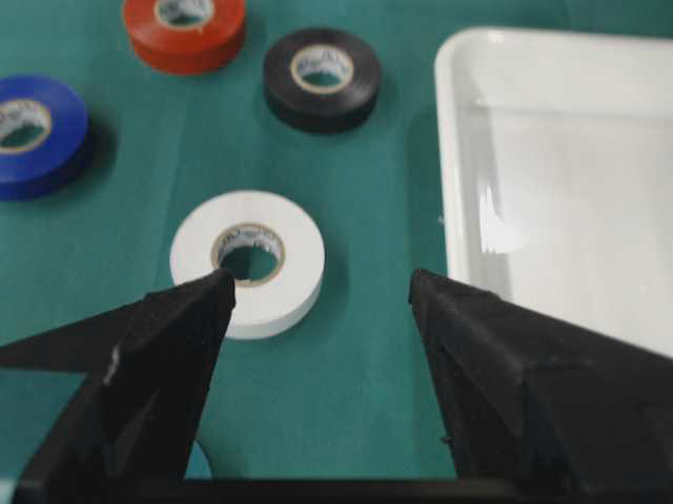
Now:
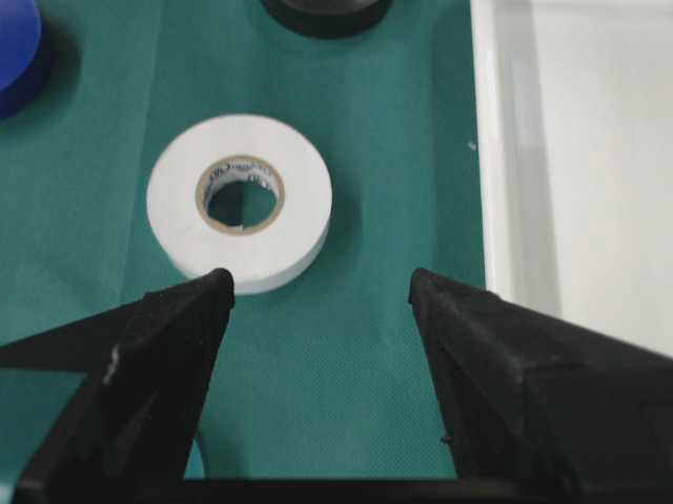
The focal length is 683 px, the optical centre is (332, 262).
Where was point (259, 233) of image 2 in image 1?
[263, 285]
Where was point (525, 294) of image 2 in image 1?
hidden
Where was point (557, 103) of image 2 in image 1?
[511, 187]
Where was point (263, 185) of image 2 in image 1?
[266, 249]
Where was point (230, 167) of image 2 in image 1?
[240, 233]
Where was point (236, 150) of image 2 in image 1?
[245, 219]
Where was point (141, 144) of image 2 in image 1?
[165, 215]
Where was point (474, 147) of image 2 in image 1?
[442, 220]
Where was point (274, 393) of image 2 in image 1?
[274, 421]
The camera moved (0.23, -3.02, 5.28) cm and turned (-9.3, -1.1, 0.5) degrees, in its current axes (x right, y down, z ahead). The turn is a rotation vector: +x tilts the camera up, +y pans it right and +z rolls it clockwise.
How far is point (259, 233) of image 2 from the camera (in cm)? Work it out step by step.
Match in image 1: (263, 285)
Lens distortion: small
Without the rotation = (263, 285) rotated by (9.3, 1.1, -0.5) degrees = (275, 174)
Disparity in y = 174 - 233 = -59 px
Pixels from centre = 174 - 262 = -88 px
Depth = (focal length × move down - pixels from centre × move ahead) / disparity = (683 × (-3.02) - (-88) × 5.28) / (-59) = (-2062.66 - (-464.64)) / (-59) = -1598.02 / (-59) = 27.1 cm
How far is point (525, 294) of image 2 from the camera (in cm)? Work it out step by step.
Match in image 1: hidden, so can't triangulate
Estimated depth ≈ 29.0 cm
